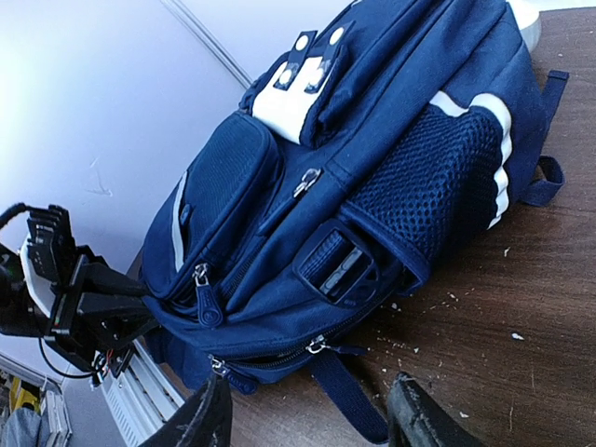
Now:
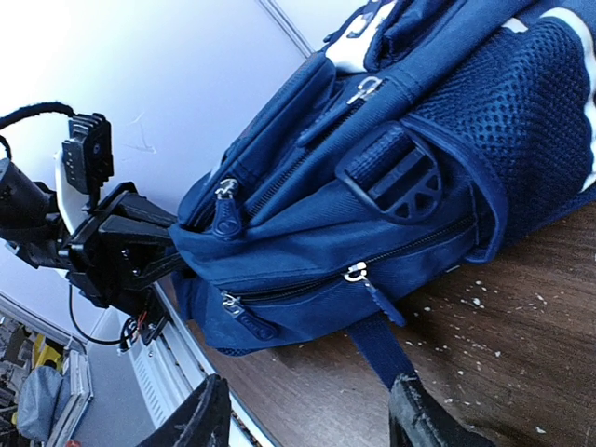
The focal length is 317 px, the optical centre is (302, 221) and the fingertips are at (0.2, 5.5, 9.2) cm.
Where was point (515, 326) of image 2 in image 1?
[430, 324]
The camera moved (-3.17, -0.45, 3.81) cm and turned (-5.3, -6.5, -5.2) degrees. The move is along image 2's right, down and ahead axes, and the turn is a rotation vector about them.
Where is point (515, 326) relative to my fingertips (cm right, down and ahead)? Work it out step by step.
In image 1: (430, 324)
Lens distortion: too large to triangulate
Depth: about 17.7 cm
Right of the camera: about 14.8 cm
Down from the camera: about 7.3 cm
Offset = (right, down, depth) - fingertips = (14.8, 7.3, 17.7) - (0.2, 5.5, 9.2) = (14.6, 1.8, 8.5) cm
Between the fingers? no
